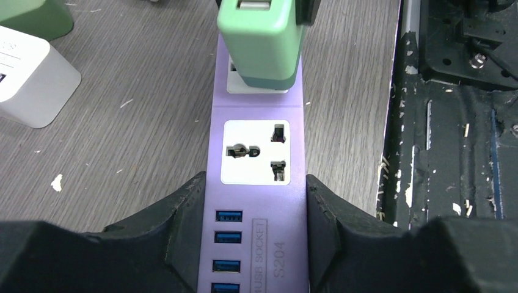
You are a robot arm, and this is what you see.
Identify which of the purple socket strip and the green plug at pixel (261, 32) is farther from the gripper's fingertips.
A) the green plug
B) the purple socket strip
A) the green plug
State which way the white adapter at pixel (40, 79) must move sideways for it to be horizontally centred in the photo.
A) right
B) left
A) right
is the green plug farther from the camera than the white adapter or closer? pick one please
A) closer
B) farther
A) closer
